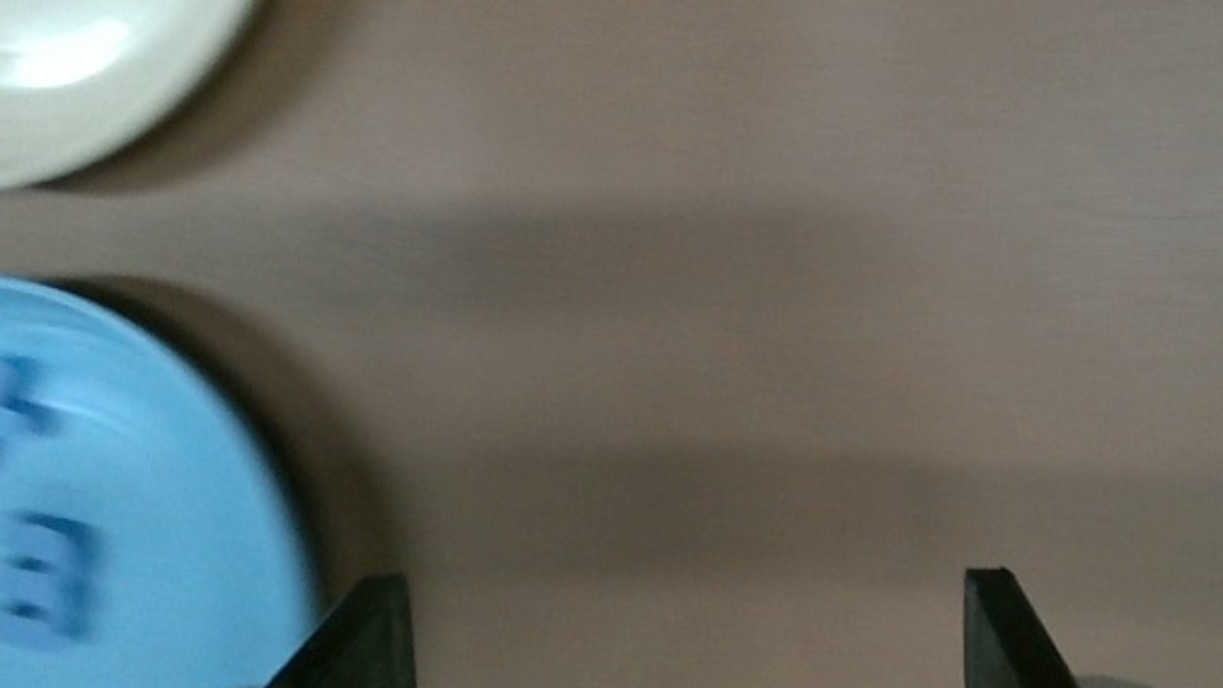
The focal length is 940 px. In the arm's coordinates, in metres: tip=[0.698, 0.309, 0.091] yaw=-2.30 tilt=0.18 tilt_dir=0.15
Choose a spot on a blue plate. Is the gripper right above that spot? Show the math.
Blue plate: pixel (141, 555)
Going straight down, the gripper lands at: (756, 462)
Gap right in the image: about -0.177 m
Gap up in the image: about -0.029 m
Image right, in the arm's axes = (cos(yaw), sin(yaw)) = (cos(-2.30), sin(-2.30)) = (-0.666, -0.746)
Image up, in the arm's axes = (-sin(yaw), cos(yaw)) = (0.746, -0.666)
Move = gap right * image right + gap up * image up = -0.177 * (-0.666, -0.746) + (-0.029) * (0.746, -0.666) = (0.096, 0.151) m
Goal = tip + move = (0.698, 0.309) + (0.096, 0.151) = (0.794, 0.460) m
Length of the move = sqrt(0.096^2 + 0.151^2) = 0.179 m
Lined up (within 0.02 m)? 0.179 >= 0.02, so no
